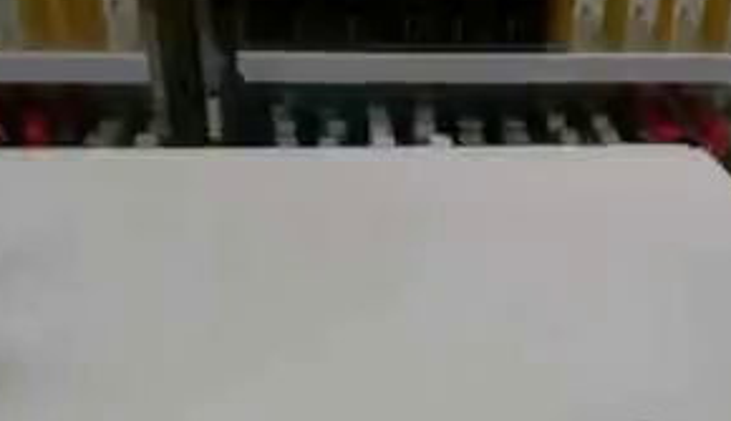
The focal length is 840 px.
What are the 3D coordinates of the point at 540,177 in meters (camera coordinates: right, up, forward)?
(0.136, 0.025, 0.638)

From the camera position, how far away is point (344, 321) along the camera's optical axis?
0.458 metres

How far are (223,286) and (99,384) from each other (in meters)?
0.103

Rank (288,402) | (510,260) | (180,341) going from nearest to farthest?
(288,402), (180,341), (510,260)

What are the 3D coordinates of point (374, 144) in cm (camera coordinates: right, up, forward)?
(1.6, 9.2, 122.0)

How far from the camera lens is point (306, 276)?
502 mm

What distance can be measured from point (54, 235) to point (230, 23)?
0.655 m

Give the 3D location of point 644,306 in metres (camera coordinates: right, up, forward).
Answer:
(0.162, -0.056, 0.469)

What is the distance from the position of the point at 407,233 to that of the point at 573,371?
17.4cm

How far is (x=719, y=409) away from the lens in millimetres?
383

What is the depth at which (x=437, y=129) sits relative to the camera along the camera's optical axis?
132.1 cm

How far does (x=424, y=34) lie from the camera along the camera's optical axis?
1.173m

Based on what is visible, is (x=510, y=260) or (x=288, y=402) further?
(x=510, y=260)

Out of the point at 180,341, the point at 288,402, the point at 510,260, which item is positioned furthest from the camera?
the point at 510,260

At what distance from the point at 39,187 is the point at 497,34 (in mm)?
732

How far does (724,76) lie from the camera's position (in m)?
1.163

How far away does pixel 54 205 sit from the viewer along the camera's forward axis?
1.934 feet

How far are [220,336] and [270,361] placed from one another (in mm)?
37

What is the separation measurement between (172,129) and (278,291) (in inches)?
25.66

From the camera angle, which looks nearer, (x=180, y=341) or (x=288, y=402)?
(x=288, y=402)

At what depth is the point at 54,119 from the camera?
1.283 metres

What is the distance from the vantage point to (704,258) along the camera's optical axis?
1.704 feet

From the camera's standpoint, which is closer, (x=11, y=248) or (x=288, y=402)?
(x=288, y=402)
